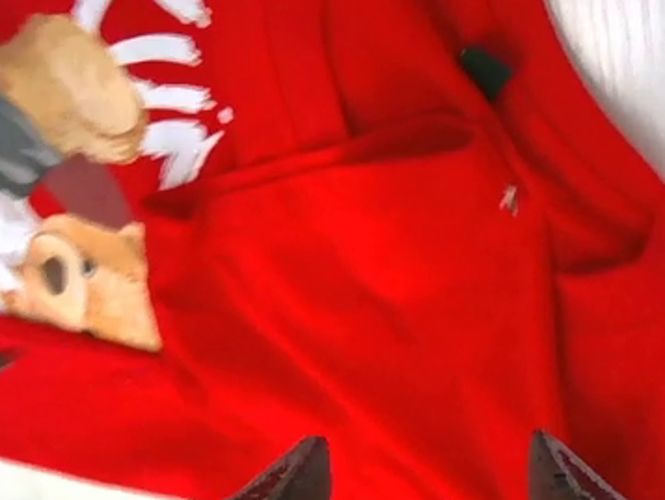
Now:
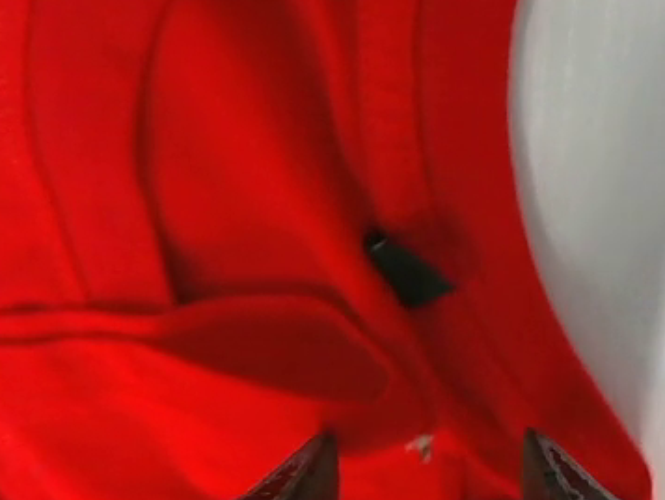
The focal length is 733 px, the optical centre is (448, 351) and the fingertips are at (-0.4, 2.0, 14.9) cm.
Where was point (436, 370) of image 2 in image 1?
[508, 145]
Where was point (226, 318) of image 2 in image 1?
[379, 139]
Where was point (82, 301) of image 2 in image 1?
[295, 147]
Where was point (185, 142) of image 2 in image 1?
[347, 25]
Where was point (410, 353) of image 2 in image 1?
[489, 132]
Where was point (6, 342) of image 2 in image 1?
[251, 185]
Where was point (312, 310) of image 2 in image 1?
[435, 122]
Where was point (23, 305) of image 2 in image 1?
[261, 157]
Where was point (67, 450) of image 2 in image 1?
[290, 264]
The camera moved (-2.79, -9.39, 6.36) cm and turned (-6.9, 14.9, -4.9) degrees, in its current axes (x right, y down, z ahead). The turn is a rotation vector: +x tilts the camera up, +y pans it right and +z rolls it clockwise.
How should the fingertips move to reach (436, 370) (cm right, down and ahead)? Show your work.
Match in image 1: (508, 145)
Lens distortion: small
Corrected for the turn = (508, 145) rotated by (6.9, -14.9, 4.9) degrees = (337, 41)
Disparity in y = 41 - 370 = -329 px
Pixels from centre = 41 - 351 = -310 px
Depth = (focal length * move down - pixels from centre * move ahead) / disparity = (733 * (-9.39) - (-310) * 6.36) / (-329) = (-6882.87 - (-1971.6)) / (-329) = -4911.27 / (-329) = 14.9 cm
Right of the camera = (x - centre x) * depth / focal length = (436 - 448) * 14.9 / 733 = -0.2 cm
Down from the camera = (y - centre y) * depth / focal length = (370 - 351) * 14.9 / 733 = 0.4 cm
Offset = (right, down, depth) - fingertips = (-0.2, 0.4, 14.9) - (-0.4, 2.0, 14.9) = (0.2, -1.6, 0.0) cm
If I closed now, would that point be between the fingertips? maybe
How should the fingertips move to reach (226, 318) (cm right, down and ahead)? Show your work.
Match in image 1: (379, 139)
Lens distortion: small
Corrected for the turn = (379, 139) rotated by (6.9, -14.9, 4.9) degrees = (194, 8)
Disparity in y = 8 - 318 = -310 px
Pixels from centre = 8 - 351 = -343 px
Depth = (focal length * move down - pixels from centre * move ahead) / disparity = (733 * (-9.39) - (-343) * 6.36) / (-310) = (-6882.87 - (-2181.48)) / (-310) = -4701.39 / (-310) = 15.2 cm
Right of the camera = (x - centre x) * depth / focal length = (226 - 448) * 15.2 / 733 = -4.6 cm
Down from the camera = (y - centre y) * depth / focal length = (318 - 351) * 15.2 / 733 = -0.7 cm
Offset = (right, down, depth) - fingertips = (-4.6, -0.7, 15.2) - (-0.4, 2.0, 14.9) = (-4.2, -2.7, 0.3) cm
If I closed now, would that point be between the fingertips? no
